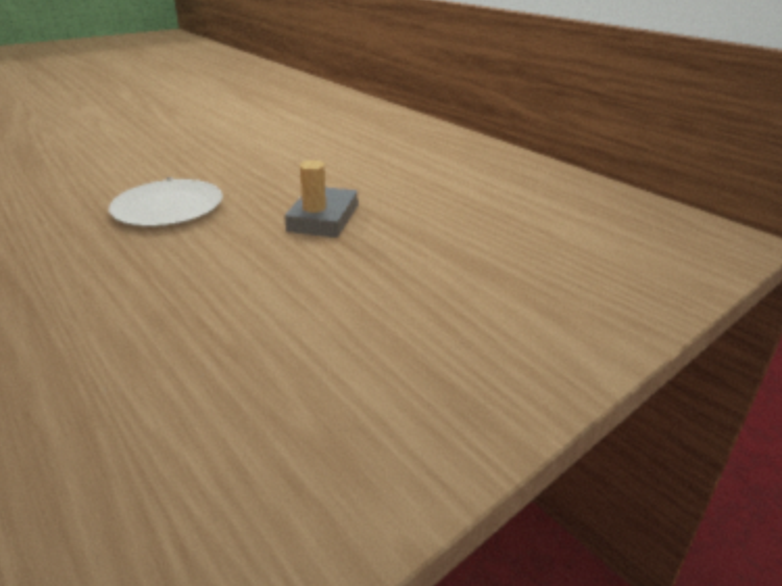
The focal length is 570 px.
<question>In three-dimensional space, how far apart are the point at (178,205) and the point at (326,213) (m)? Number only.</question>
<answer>0.20</answer>
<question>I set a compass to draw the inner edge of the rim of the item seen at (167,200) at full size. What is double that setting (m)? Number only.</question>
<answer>0.13</answer>
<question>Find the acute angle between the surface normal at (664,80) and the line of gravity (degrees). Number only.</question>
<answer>90</answer>
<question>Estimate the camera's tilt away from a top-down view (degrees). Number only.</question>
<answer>56</answer>
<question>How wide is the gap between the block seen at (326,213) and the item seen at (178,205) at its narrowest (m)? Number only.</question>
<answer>0.10</answer>
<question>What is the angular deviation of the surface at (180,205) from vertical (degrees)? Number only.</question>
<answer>89</answer>
